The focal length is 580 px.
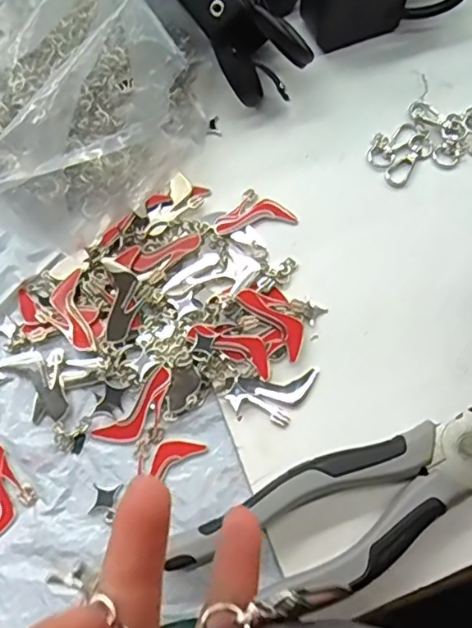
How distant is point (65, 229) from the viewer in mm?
328

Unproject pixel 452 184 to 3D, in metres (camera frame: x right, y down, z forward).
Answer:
(0.129, -0.077, 0.339)

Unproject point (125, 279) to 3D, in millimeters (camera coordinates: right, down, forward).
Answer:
(-59, -18, 315)

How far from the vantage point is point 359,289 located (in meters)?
0.316

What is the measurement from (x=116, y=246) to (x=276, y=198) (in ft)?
0.312

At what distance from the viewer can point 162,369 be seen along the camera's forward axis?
29.7 centimetres

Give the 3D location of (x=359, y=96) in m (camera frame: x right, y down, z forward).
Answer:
(0.079, -0.140, 0.365)

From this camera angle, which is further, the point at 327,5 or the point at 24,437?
the point at 327,5

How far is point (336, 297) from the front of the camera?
12.36 inches

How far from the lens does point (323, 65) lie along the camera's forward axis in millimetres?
368

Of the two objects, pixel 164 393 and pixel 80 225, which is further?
pixel 80 225

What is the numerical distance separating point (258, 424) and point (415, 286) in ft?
0.375

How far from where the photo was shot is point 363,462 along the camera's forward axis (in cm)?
26.8

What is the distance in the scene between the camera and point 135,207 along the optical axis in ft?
1.081

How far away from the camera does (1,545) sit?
0.276m

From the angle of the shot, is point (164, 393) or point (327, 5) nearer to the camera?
point (164, 393)

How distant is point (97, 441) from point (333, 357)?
0.412ft

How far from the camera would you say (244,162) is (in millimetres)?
344

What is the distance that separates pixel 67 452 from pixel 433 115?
283mm

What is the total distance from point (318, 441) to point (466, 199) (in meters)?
0.168

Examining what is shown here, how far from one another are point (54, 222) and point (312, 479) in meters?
0.194
